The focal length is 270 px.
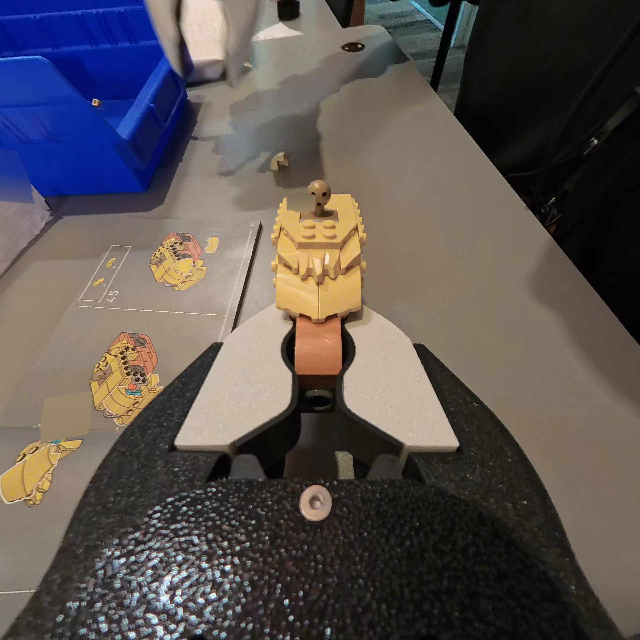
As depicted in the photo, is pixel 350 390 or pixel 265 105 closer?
pixel 350 390

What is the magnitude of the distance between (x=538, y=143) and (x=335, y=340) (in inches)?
10.09

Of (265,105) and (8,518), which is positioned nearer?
(8,518)

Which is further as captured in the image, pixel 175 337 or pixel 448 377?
pixel 175 337

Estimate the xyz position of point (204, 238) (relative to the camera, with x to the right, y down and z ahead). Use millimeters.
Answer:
(-97, -68, 226)

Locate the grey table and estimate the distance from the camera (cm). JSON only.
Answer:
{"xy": [450, 242], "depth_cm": 21.5}

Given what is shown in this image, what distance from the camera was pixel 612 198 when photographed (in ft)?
0.57

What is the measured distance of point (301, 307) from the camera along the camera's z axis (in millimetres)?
99

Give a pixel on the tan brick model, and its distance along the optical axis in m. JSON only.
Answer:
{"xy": [320, 263], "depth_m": 0.098}

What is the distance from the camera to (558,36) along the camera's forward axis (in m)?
0.19

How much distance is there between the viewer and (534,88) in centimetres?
21.1

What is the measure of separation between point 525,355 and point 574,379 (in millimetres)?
28

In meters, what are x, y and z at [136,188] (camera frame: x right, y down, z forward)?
(-0.176, -0.125, 0.256)

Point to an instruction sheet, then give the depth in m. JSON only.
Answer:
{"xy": [156, 294], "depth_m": 0.200}

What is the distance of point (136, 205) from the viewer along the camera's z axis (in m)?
0.25

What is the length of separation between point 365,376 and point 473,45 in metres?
0.36

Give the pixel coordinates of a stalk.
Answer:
[319,194]

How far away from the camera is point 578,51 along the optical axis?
17.8cm

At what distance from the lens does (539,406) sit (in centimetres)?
15.4

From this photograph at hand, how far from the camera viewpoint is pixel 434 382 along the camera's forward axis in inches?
3.11

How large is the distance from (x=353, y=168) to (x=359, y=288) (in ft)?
0.71
